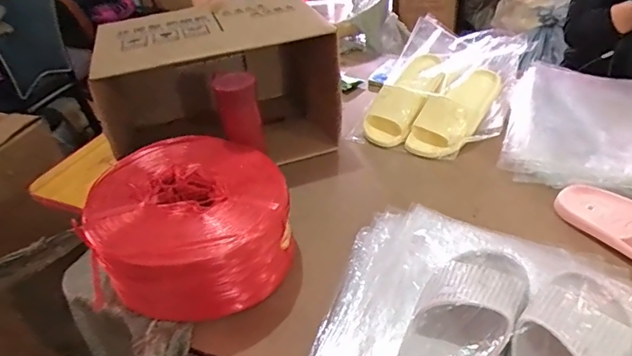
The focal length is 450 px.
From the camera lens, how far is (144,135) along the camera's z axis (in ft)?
3.183

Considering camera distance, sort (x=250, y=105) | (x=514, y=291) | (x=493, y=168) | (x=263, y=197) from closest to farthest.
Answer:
(x=514, y=291) < (x=263, y=197) < (x=250, y=105) < (x=493, y=168)

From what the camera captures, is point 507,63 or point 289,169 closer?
point 289,169

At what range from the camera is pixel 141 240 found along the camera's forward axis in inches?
22.08

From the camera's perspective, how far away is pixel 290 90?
3.400 ft

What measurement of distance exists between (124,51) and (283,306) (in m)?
0.473

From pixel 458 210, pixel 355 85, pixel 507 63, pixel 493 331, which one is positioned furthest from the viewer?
pixel 355 85

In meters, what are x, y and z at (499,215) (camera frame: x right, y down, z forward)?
(0.303, 0.063, 0.737)

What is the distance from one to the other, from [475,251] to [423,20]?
66.3cm

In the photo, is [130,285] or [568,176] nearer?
[130,285]

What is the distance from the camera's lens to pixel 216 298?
57.5 cm

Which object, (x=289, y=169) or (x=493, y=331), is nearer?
(x=493, y=331)

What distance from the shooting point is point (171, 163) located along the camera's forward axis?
679 mm

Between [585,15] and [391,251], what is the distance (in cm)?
101.9

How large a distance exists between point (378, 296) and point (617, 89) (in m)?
0.795

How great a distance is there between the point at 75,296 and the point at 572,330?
0.646m

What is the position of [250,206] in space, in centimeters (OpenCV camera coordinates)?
(-8.8, 3.8, 59.3)

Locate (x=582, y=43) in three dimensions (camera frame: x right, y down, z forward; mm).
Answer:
(745, -378, 1248)

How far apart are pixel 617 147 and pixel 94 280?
0.911 m

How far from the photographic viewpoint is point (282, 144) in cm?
92.4

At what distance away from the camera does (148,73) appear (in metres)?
0.762

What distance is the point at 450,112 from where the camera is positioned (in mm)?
867

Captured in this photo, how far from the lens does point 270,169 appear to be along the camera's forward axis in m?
0.638
